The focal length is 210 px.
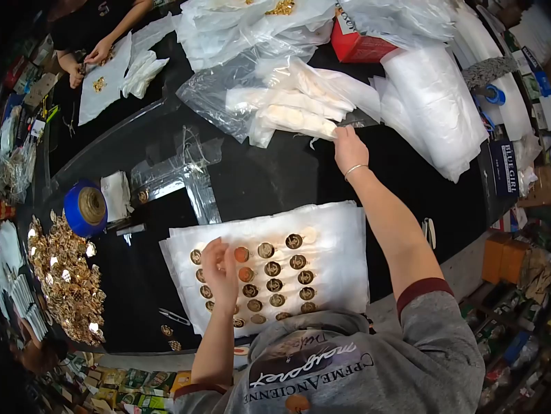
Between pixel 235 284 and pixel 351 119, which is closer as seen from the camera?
pixel 235 284

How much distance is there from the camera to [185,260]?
0.480 meters

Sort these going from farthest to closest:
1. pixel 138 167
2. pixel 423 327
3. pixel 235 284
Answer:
1. pixel 138 167
2. pixel 235 284
3. pixel 423 327

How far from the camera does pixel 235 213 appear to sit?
0.500m

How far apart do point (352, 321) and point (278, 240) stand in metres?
0.266

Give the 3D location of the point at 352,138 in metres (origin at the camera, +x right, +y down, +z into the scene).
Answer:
(0.164, -0.150, 0.417)

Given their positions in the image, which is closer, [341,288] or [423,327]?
[423,327]

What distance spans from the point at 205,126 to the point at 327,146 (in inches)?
12.07

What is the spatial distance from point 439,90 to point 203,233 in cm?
69.0

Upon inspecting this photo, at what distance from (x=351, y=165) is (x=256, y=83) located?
0.285 metres

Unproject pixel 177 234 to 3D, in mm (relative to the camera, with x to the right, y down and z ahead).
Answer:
(-240, 64, 470)

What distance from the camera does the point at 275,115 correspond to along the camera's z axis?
0.466m

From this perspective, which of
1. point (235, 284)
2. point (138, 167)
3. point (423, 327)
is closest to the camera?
point (423, 327)

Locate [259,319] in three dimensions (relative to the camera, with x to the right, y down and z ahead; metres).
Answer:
(-0.045, 0.287, 0.487)

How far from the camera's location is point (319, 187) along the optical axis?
499 mm

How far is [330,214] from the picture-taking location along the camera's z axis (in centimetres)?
46.7

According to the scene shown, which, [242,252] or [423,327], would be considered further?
[242,252]

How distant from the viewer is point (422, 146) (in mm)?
455

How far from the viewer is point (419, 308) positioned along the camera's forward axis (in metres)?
0.193

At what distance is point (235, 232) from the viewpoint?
470 millimetres

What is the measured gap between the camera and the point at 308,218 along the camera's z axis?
47.2cm

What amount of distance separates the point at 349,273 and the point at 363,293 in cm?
7.6

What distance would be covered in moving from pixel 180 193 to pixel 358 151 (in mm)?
423
